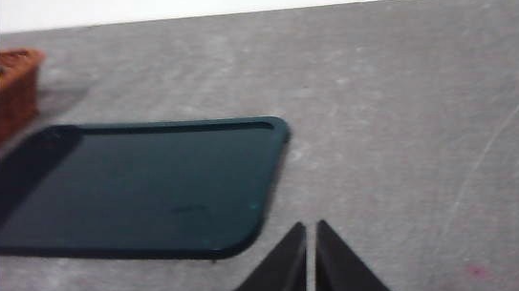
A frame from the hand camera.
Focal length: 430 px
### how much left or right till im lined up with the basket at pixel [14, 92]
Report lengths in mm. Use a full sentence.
Lining my fingers up with the basket at pixel [14, 92] takes a sideways move of 297 millimetres left.

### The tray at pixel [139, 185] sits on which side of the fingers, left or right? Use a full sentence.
Aligning the TCP with the tray at pixel [139, 185] requires a shift to the left.

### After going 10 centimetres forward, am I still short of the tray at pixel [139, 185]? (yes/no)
yes

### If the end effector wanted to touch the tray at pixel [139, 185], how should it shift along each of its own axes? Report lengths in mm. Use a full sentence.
Move the gripper 138 millimetres left, 96 millimetres down and 208 millimetres forward.

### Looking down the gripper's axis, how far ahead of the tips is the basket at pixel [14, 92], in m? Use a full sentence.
To be level with the basket at pixel [14, 92], the gripper must still advance 0.319 metres.

